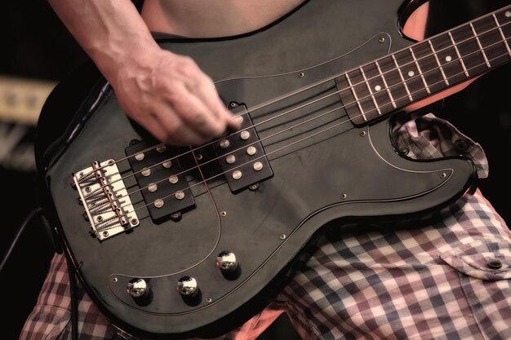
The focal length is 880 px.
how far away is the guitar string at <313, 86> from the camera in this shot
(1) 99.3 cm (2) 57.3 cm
1
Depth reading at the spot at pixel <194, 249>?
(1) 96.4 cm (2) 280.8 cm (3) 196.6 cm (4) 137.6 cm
1
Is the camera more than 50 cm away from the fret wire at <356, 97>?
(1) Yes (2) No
1
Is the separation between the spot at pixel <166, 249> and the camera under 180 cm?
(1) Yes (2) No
1
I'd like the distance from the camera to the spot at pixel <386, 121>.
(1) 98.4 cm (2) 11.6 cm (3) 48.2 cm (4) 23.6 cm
1
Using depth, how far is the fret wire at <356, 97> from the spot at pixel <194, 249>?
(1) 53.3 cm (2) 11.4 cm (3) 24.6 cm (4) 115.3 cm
3
